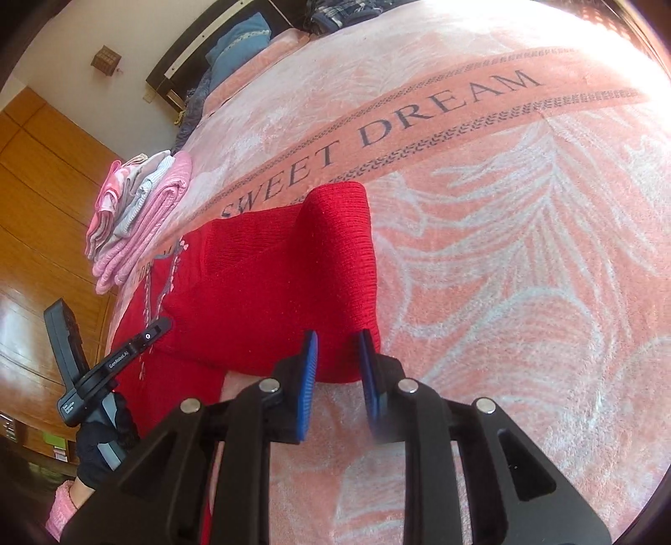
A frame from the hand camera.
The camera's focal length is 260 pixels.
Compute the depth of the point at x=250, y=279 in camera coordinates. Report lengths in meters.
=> Depth: 0.204 meters.
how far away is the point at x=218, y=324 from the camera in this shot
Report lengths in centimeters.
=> Close to 20.7 centimeters.
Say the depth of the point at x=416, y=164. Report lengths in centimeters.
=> 17.3 centimeters or so.
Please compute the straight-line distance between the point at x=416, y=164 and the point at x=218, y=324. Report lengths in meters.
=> That's roughly 0.209 meters.
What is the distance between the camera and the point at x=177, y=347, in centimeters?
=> The point at x=177, y=347 sits about 23.9 centimeters away.
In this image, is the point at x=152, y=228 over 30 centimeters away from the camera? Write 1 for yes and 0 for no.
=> 1
